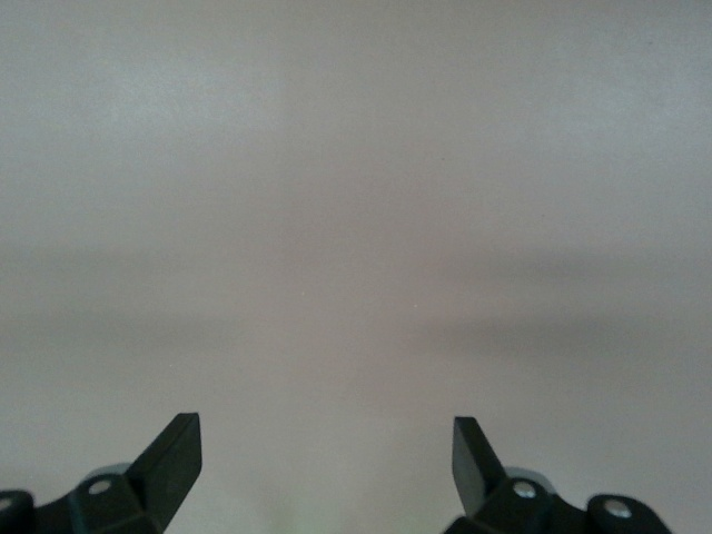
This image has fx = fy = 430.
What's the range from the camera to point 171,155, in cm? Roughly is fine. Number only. 47
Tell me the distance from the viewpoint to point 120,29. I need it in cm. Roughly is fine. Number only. 44
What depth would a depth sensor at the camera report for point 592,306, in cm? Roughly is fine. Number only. 50
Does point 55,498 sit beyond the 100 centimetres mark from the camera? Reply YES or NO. NO
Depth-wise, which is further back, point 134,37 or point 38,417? point 38,417
